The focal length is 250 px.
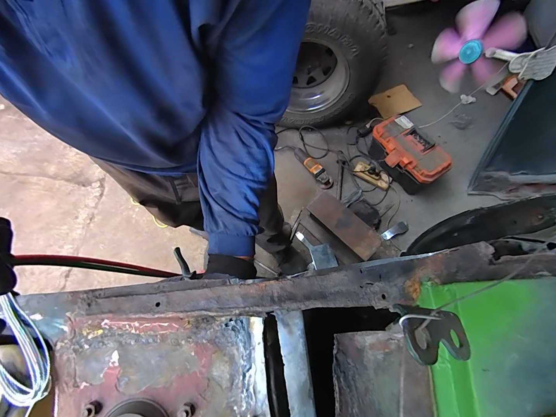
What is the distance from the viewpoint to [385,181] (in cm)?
134.5

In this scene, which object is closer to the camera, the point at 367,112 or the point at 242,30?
the point at 242,30

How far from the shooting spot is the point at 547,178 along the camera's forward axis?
4.155 ft

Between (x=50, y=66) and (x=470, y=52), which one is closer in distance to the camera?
(x=50, y=66)

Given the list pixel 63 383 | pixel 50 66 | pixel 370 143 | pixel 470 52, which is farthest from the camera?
pixel 370 143

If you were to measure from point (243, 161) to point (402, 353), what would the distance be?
0.329 m

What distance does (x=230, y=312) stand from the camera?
265 millimetres

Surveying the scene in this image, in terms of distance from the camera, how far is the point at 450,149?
149.0cm

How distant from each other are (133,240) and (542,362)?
4.903ft

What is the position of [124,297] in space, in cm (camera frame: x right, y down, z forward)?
(-17.9, 10.4, 29.4)

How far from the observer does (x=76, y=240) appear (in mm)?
1368

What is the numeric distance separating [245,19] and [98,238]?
1.511m

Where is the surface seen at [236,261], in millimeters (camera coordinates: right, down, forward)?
(-62, 80, 380)

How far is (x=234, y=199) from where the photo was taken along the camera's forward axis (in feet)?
1.221

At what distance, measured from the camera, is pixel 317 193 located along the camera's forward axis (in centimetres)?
138.0

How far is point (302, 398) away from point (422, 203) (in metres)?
1.302

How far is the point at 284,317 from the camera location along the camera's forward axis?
0.320 metres

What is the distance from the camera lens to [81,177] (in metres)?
1.535

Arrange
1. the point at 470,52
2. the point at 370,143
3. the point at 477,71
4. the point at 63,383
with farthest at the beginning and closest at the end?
the point at 370,143
the point at 477,71
the point at 470,52
the point at 63,383

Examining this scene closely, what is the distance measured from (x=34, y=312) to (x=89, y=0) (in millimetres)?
340

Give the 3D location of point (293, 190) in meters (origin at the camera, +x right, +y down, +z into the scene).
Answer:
(0.088, -0.100, 1.370)

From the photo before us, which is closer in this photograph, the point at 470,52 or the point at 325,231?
the point at 470,52

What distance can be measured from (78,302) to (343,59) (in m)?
1.218
